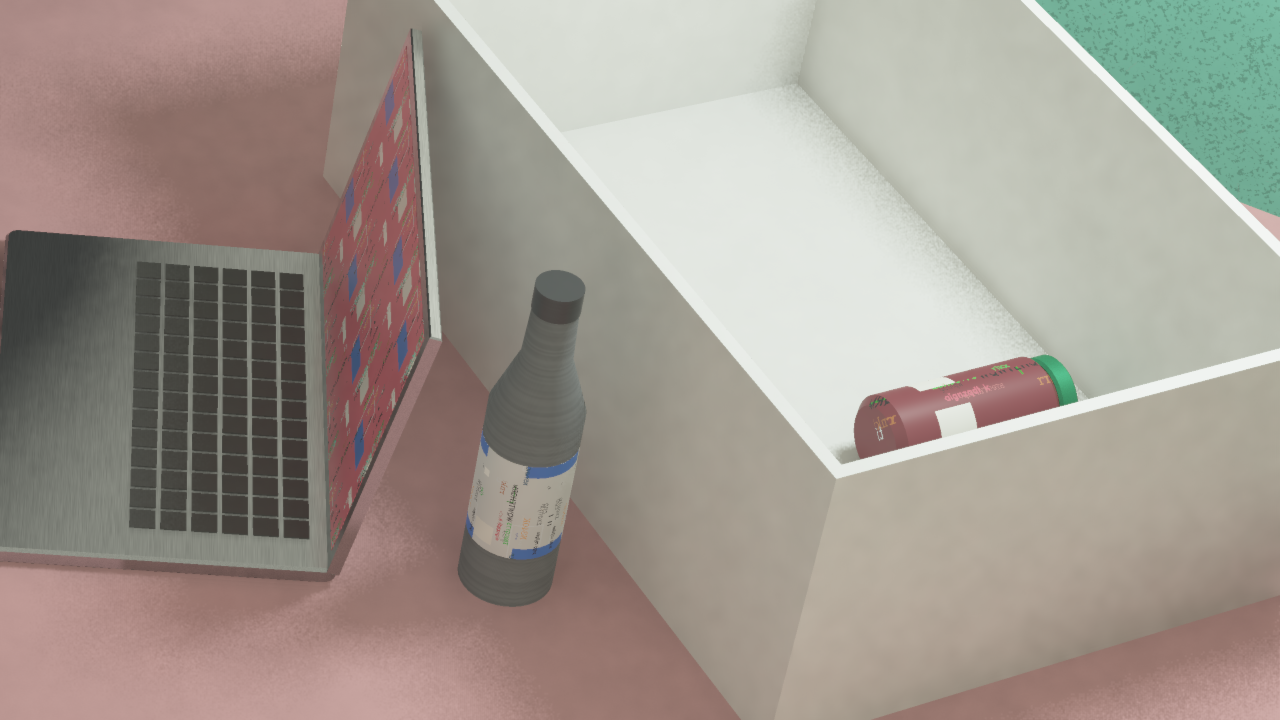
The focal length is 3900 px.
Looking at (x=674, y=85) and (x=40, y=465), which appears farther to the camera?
(x=674, y=85)

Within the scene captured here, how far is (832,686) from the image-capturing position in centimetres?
234.2

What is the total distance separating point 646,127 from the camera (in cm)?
282.6

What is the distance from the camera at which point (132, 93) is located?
9.057 feet

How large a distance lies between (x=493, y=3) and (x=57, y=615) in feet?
1.919

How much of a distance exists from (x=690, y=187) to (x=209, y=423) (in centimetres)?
46.0

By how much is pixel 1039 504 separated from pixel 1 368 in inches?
26.39

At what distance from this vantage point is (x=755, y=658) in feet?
7.666

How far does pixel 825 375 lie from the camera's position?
2636 mm

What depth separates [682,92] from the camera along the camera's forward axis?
2.843 metres

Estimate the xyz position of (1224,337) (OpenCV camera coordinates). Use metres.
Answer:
(0.378, -0.015, 2.519)

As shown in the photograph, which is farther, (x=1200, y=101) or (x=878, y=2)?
(x=1200, y=101)

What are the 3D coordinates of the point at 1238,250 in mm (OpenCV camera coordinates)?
(382, -70, 2487)

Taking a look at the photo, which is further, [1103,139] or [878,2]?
[878,2]

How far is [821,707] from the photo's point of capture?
7.711 ft

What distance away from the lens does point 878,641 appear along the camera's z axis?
7.668 feet

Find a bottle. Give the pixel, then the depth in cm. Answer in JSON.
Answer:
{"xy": [527, 455], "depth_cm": 233.4}

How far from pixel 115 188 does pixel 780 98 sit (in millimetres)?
514
